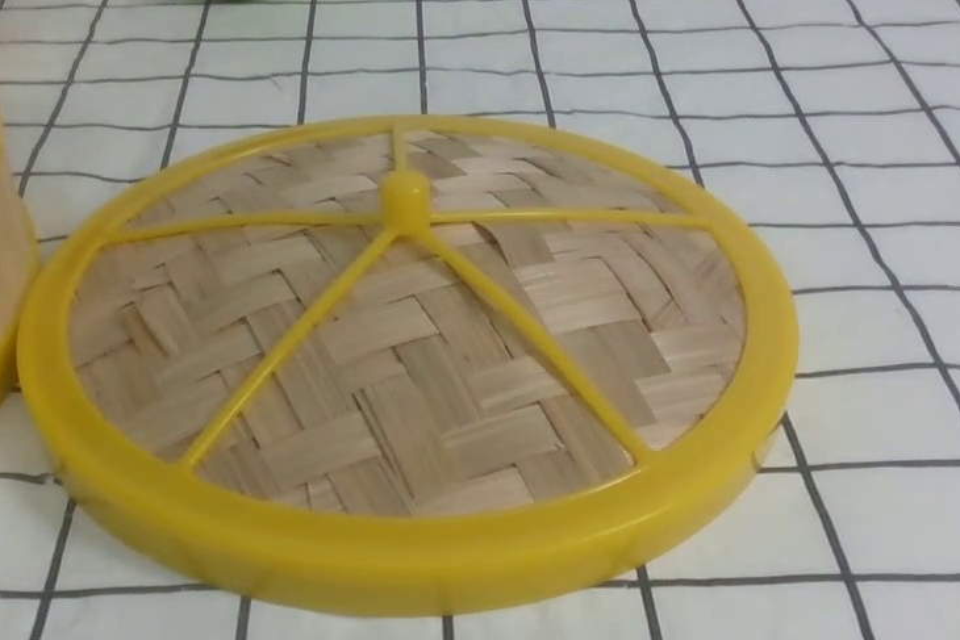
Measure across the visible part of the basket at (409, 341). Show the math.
True span ≈ 21.2 cm
Edge pixels: (21, 365), (794, 365)
Span in the image = 794 − 21 = 773 px
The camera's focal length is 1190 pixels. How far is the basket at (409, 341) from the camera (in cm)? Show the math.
Distance from the camera = focal length × true span / span in the image = 1190 × 21.2 / 773 = 32.6 cm
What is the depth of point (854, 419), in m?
0.331
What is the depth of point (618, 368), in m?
0.314
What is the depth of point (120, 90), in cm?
50.0
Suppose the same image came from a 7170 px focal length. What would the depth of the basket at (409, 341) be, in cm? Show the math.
Distance from the camera = focal length × true span / span in the image = 7170 × 21.2 / 773 = 196.6 cm
